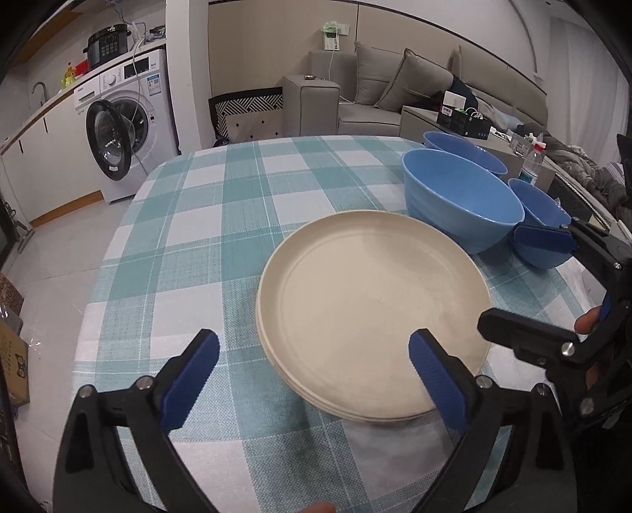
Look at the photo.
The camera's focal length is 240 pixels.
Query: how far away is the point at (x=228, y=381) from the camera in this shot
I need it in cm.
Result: ~16.5 cm
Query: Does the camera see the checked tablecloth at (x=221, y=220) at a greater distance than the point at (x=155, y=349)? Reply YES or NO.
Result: YES
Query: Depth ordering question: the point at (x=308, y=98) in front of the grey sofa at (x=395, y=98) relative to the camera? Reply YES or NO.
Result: YES
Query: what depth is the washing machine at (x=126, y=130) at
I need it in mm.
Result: ~725 mm
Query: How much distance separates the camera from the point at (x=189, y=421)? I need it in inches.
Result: ~5.4 in
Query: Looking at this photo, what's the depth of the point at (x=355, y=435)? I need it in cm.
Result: ~14.1 cm
